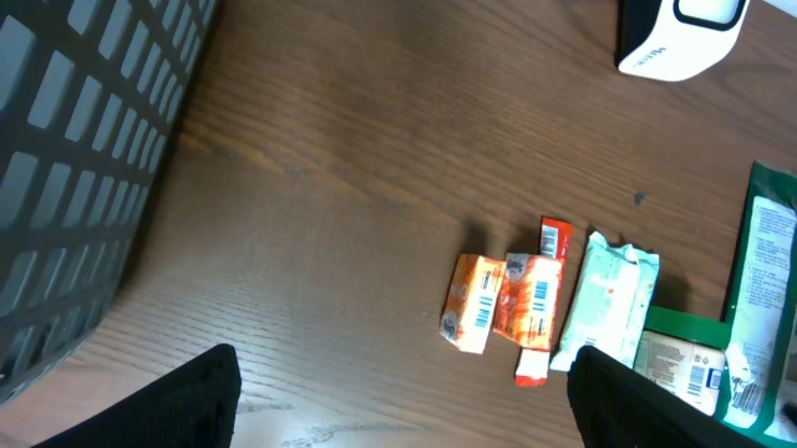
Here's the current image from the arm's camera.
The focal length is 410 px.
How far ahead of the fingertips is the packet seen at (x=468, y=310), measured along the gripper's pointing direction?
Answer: 180mm
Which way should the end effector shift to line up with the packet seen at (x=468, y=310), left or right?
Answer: right
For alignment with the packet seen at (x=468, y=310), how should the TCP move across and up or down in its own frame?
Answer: right: 52mm, down: 124mm
